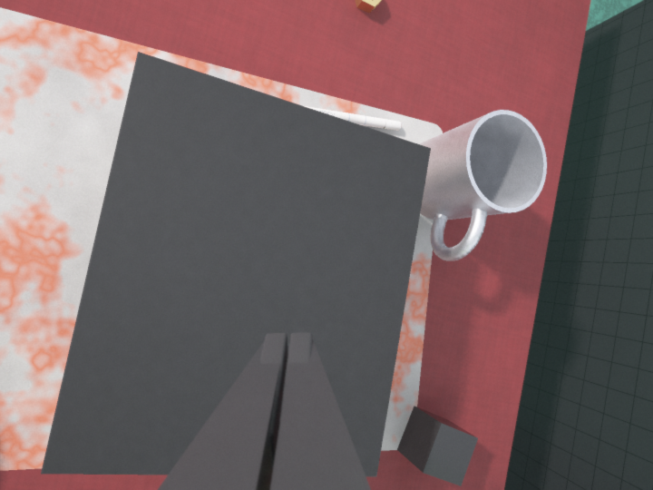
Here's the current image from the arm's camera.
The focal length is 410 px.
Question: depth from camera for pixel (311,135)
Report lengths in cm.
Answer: 22.3cm.

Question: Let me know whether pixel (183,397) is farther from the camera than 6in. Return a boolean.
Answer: True

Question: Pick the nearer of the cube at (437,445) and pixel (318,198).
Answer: Pixel (318,198).

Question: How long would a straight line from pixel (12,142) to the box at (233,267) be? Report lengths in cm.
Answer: 16.3cm.

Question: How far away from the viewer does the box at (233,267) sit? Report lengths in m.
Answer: 0.207m.

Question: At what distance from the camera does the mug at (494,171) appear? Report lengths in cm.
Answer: 33.4cm.

